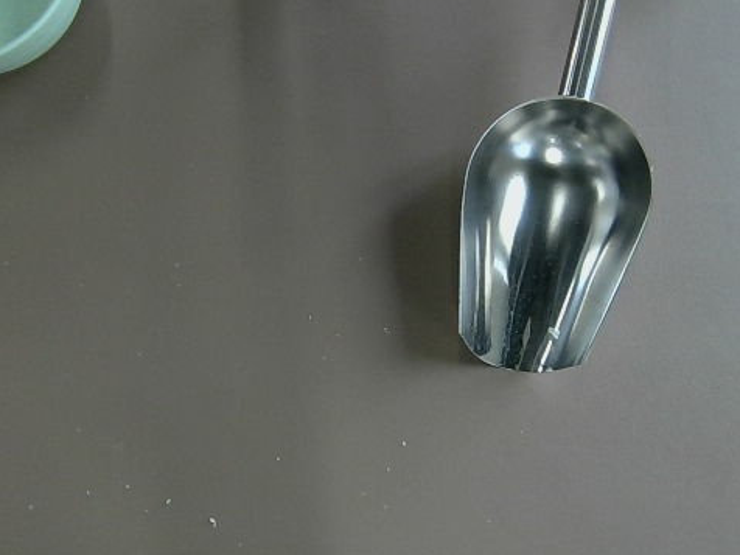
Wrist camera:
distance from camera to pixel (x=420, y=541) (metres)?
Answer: About 0.393 metres.
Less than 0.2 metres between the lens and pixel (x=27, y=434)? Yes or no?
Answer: No.
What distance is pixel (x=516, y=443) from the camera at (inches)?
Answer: About 15.6 inches.
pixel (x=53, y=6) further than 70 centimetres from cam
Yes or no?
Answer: No.
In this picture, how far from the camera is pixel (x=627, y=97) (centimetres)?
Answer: About 41.3 centimetres.
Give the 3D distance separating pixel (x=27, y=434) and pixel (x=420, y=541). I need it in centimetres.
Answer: About 22.6 centimetres.
